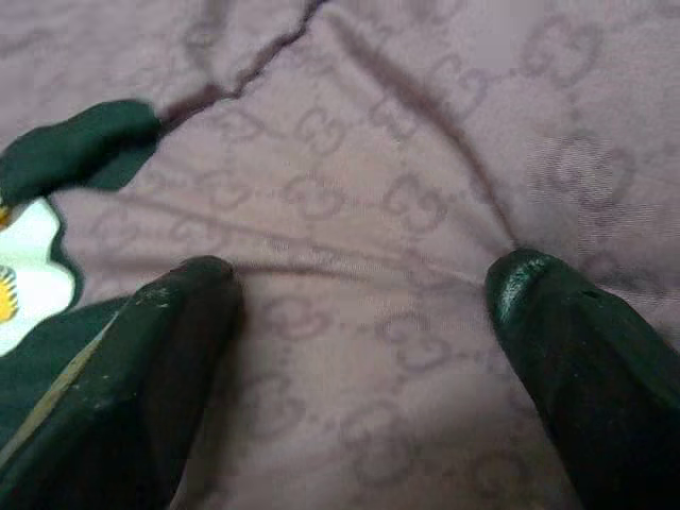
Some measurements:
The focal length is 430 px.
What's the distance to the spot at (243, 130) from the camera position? ~126 mm
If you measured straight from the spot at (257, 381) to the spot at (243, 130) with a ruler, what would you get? ~72 mm
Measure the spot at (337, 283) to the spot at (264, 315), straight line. ~19 mm
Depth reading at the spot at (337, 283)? ~106 mm
